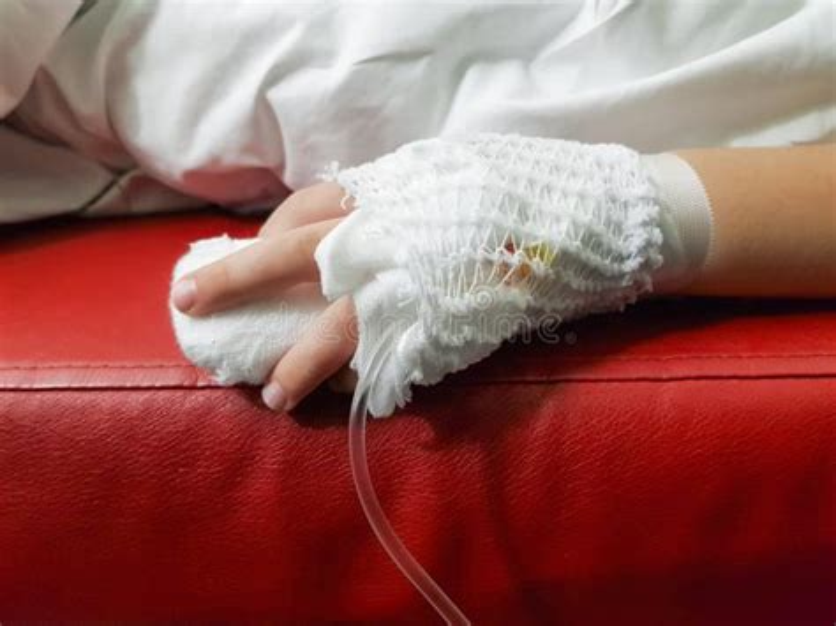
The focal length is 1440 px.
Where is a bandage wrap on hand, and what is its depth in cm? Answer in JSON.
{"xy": [485, 247], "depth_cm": 41.3}
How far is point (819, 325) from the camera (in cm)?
45.5
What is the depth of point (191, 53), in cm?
50.1
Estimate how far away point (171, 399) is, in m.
0.424
